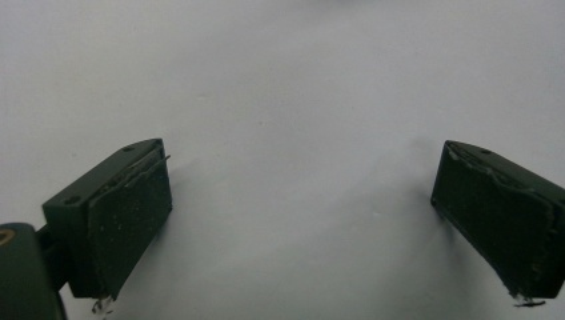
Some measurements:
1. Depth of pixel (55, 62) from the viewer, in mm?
roughly 117 mm
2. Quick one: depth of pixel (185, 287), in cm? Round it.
roughly 8 cm
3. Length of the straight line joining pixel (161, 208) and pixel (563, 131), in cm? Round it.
roughly 15 cm
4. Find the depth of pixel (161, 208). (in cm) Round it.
roughly 9 cm
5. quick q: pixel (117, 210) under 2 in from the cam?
no
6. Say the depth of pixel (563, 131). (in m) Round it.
roughly 0.11 m
